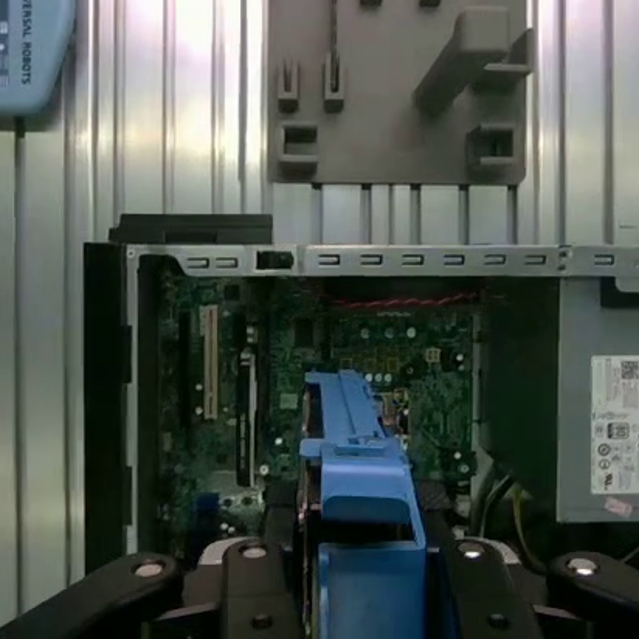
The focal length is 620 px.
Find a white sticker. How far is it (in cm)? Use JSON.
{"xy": [627, 382], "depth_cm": 34.5}
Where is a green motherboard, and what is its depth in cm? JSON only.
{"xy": [281, 317], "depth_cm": 48.3}
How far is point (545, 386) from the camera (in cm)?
36.5
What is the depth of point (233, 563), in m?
0.110
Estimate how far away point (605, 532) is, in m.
0.489
